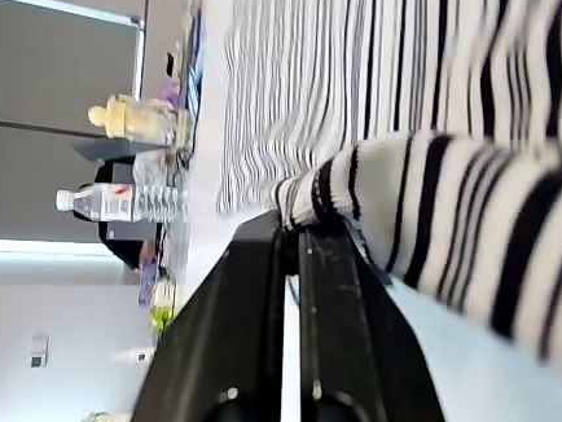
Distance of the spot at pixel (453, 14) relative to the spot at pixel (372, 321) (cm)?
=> 10.1 cm
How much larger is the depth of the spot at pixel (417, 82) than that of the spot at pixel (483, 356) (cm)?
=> 2.2 cm
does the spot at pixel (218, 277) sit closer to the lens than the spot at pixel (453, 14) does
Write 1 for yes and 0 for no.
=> 1
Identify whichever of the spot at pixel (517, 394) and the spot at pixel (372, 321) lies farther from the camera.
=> the spot at pixel (517, 394)
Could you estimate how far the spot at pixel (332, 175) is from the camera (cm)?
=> 9.7 cm
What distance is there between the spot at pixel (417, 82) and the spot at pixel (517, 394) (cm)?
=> 8.9 cm
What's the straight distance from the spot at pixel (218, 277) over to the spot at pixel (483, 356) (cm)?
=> 7.1 cm
